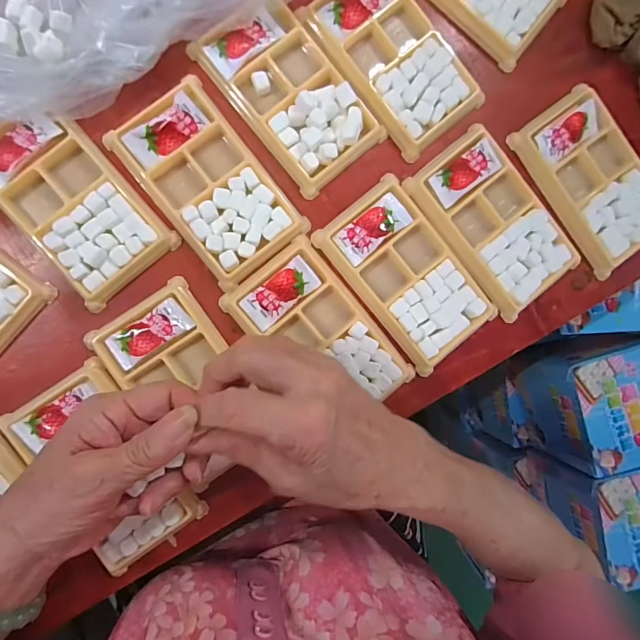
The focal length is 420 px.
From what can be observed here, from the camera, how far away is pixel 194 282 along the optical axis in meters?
0.31

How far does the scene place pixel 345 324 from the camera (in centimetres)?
32.1

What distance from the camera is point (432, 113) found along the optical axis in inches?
12.65

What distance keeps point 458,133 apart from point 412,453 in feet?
0.82

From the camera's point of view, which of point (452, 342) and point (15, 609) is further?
point (452, 342)

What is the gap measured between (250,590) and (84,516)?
0.552ft

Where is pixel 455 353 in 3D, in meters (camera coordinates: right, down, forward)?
(0.107, 0.026, 0.333)

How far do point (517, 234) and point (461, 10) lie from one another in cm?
17.7

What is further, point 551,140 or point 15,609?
point 551,140

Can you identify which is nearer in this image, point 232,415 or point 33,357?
point 232,415

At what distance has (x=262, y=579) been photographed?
330 millimetres

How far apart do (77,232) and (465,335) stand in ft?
0.96

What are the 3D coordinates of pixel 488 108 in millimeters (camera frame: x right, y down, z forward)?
(137, -172, 345)

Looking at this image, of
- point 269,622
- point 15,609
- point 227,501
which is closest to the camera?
point 15,609

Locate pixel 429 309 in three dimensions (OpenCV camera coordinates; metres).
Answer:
(0.083, -0.008, 0.322)

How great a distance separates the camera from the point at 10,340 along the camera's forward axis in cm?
29.7

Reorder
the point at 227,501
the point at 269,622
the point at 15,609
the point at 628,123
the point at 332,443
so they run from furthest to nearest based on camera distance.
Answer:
the point at 628,123
the point at 227,501
the point at 269,622
the point at 15,609
the point at 332,443

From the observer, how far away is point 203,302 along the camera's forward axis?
31.2cm

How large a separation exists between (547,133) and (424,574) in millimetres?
359

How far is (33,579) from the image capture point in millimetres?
227

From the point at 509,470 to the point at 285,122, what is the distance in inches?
24.89

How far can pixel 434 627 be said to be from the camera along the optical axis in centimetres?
26.9

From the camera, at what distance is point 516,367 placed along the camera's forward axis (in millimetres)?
632
